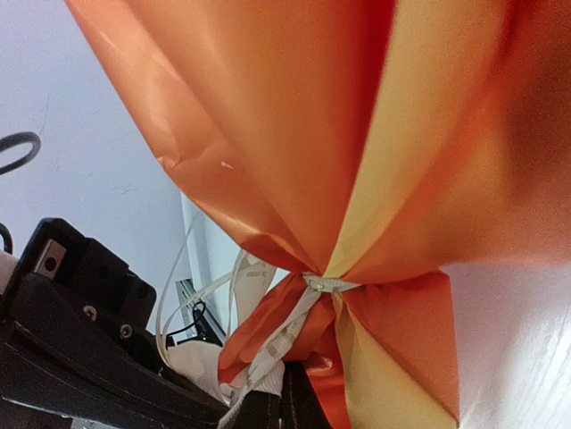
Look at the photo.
1. The spot at pixel (479, 314) is less than 250 millimetres from camera, true? (yes/no)
yes
2. Calculate the distance from the spot at pixel (68, 231) to the spot at pixel (74, 175).
Going straight from the spot at pixel (68, 231) to the spot at pixel (74, 175) covers 499 millimetres.
3. How far do you reckon the spot at pixel (83, 226) is from the spot at pixel (80, 380)?
The 3D distance between the spot at pixel (83, 226) and the spot at pixel (80, 380) comes to 568 millimetres.
